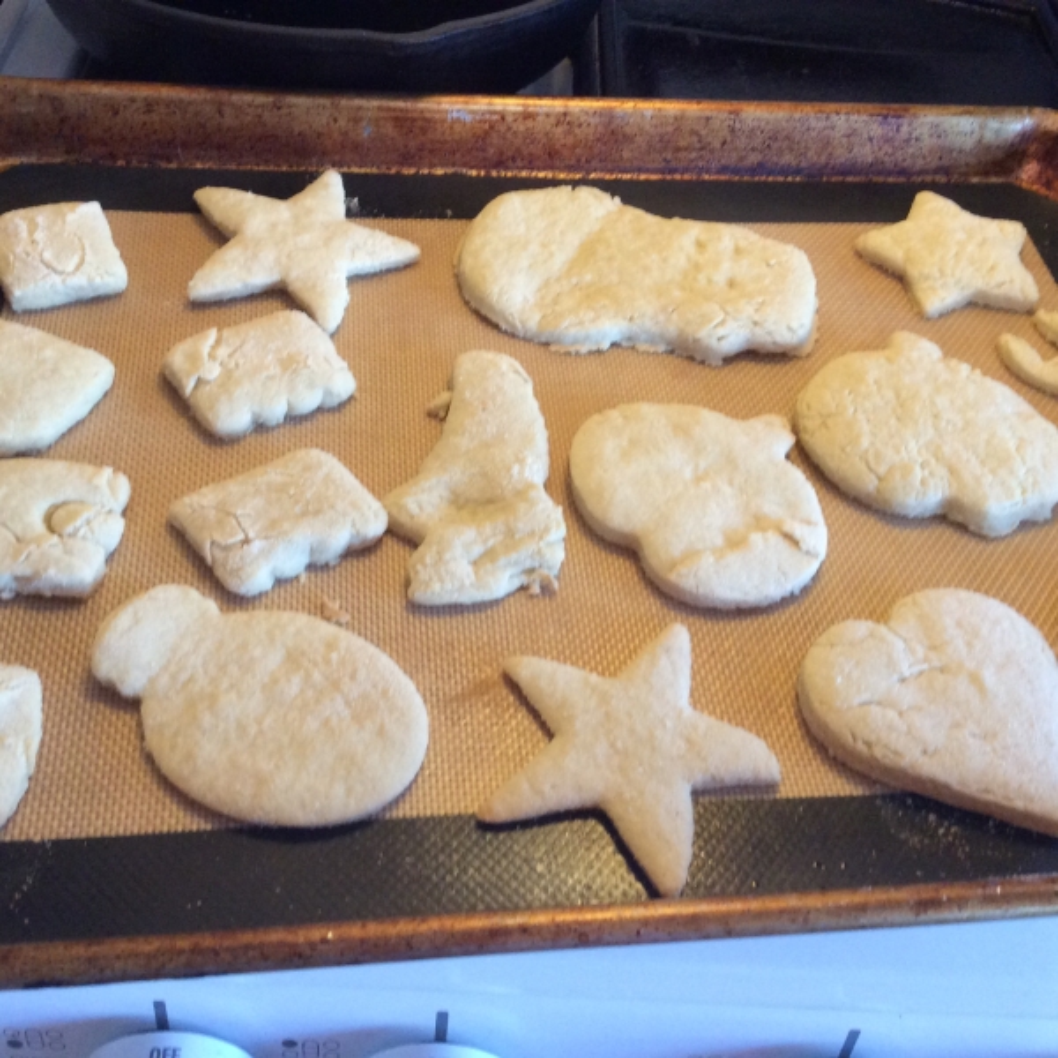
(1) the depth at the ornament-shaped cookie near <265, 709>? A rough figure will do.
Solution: 498 millimetres.
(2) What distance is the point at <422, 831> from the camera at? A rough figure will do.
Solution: The camera is 489 millimetres from the point at <422, 831>.
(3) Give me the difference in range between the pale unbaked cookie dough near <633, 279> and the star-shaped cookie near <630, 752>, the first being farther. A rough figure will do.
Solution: That's about 141 millimetres.
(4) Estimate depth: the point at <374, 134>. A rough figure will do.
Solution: Its depth is about 671 millimetres.
